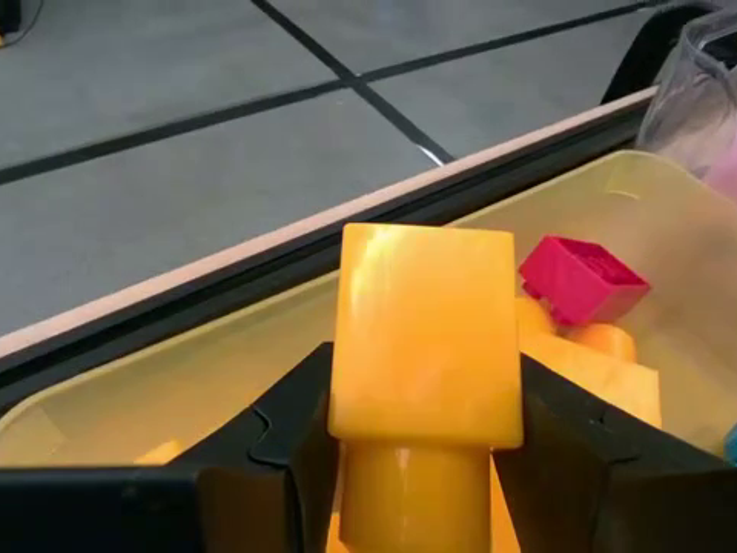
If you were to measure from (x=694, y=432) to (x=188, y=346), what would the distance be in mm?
195

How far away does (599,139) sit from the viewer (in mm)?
295

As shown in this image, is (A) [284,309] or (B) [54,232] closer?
(A) [284,309]

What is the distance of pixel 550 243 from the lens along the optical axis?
7.42 inches

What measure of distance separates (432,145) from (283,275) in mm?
1656

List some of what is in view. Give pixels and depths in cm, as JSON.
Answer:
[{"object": "yellow brick", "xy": [429, 346], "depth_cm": 8.2}]

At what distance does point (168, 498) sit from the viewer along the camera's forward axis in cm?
3.5

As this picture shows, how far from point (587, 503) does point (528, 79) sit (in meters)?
2.380

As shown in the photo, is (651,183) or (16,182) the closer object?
(651,183)

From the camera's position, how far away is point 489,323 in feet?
0.274

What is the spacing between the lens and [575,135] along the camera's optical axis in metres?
0.296

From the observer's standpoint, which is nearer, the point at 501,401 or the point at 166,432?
the point at 501,401

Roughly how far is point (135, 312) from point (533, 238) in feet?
0.527

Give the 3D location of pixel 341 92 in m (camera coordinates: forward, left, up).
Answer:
(1.950, 0.104, 0.718)

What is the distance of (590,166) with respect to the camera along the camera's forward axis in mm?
199

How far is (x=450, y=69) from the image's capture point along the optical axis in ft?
7.070

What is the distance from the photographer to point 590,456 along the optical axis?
0.061 meters

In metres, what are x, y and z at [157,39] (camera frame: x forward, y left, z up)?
(2.103, 0.894, 1.006)
